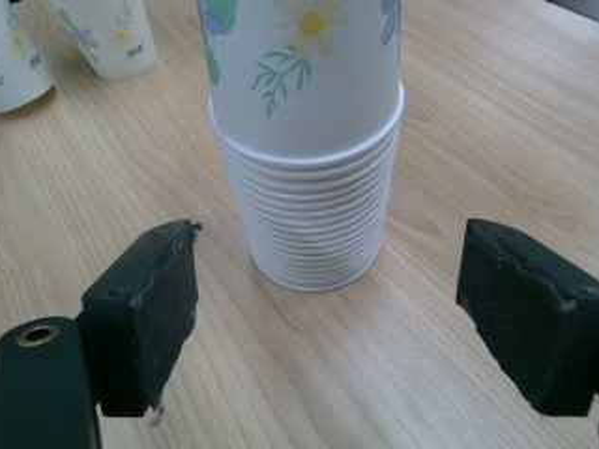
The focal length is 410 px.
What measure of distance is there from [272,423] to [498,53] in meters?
0.31

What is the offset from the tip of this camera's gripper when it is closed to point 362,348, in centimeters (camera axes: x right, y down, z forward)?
(2.2, 5.0, 7.8)

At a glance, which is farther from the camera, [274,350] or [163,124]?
[163,124]

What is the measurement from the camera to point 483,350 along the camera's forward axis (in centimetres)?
18.6

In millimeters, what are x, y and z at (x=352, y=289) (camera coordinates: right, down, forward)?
(27, 33, 208)

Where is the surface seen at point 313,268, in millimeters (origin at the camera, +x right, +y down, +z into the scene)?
(6, 20, 189)

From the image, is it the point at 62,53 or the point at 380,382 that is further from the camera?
the point at 62,53

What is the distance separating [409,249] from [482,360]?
2.53 inches

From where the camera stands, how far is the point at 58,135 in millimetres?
292

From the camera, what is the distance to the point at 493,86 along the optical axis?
29.2 cm

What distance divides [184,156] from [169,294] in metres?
0.21

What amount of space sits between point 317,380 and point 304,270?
1.97 inches

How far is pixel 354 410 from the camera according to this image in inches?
6.89

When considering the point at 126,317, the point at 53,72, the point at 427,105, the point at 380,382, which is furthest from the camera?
the point at 53,72

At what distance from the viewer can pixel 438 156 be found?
10.12 inches

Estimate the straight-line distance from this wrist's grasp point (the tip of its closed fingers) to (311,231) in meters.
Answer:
0.05

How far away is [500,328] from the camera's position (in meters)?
0.09

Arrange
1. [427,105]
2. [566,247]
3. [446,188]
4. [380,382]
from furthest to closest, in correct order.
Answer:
[427,105], [446,188], [566,247], [380,382]

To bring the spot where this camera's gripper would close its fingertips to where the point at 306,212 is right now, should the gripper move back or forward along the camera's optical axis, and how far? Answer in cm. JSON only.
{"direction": "forward", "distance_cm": 4.2}

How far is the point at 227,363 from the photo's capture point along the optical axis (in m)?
0.19

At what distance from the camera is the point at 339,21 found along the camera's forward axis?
101 millimetres

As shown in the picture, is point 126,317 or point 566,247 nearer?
point 126,317

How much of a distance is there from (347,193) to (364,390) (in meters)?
0.09

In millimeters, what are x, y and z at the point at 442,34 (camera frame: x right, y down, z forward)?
(118, -156, 334)

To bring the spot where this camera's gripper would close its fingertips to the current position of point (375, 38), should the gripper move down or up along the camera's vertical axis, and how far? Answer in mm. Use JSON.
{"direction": "up", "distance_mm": 59}

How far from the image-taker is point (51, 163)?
276 millimetres

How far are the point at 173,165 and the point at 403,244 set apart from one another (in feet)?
0.51
